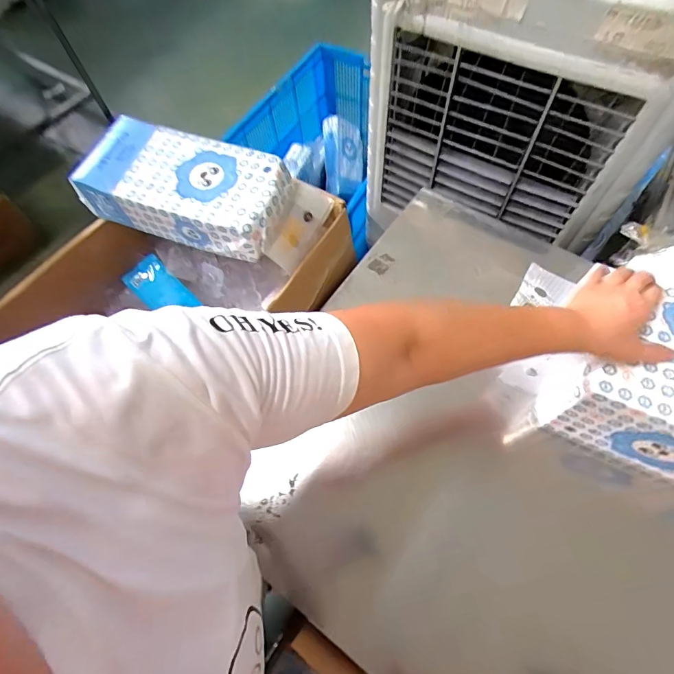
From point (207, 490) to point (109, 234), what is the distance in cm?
67.4

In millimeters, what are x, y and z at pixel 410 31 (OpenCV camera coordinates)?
(140, -578, 766)

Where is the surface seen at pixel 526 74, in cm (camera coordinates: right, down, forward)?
(34.2, -47.4, 73.0)

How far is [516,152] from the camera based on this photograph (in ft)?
2.797

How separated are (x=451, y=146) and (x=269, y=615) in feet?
3.425

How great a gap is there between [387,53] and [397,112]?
12.1 centimetres

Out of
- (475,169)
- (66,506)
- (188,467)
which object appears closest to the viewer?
(66,506)

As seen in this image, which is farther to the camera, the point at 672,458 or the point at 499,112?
the point at 499,112

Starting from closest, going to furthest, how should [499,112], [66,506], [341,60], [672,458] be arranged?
[66,506]
[672,458]
[499,112]
[341,60]

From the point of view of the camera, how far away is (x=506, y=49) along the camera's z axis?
70.4cm

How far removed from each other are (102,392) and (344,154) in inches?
72.03

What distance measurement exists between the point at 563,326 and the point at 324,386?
0.257m

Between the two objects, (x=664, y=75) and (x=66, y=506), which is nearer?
(x=66, y=506)

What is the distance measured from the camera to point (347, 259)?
0.735 meters

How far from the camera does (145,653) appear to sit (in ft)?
0.679

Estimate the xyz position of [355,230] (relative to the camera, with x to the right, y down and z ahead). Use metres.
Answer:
(0.063, -0.359, 1.359)

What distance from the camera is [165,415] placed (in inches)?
8.05

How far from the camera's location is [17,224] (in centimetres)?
162.8

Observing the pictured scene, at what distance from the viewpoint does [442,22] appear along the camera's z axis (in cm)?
72.7

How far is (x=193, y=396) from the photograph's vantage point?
0.704 ft

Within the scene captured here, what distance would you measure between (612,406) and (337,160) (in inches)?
65.80

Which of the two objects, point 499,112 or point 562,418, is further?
point 499,112

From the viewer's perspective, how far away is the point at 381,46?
2.772ft
